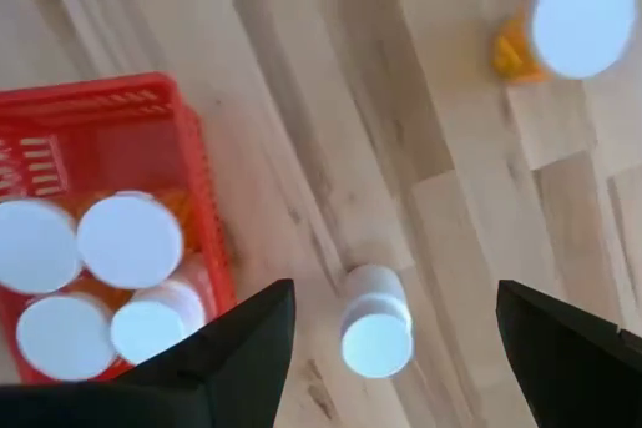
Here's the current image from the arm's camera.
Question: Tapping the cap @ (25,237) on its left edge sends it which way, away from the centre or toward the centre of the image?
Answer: Toward the centre

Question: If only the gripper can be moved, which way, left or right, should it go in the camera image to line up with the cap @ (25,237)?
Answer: Left

